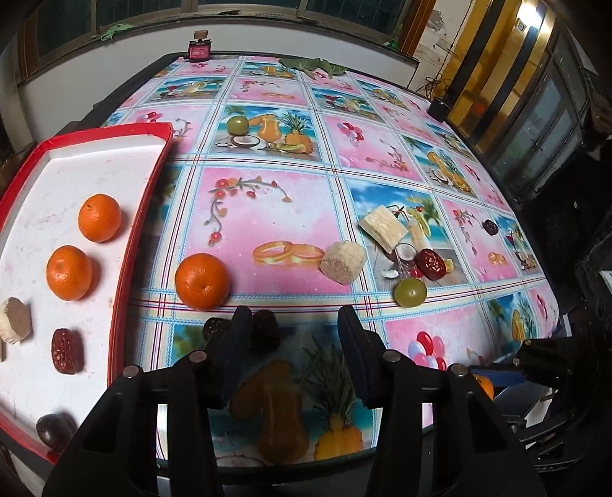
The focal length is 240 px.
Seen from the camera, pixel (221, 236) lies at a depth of 17.4 cm.
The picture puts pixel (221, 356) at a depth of 8.5 cm.
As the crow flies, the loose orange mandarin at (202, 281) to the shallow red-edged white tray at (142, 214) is 7.1 cm.
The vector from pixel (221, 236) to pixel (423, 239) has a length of 19.5 cm.
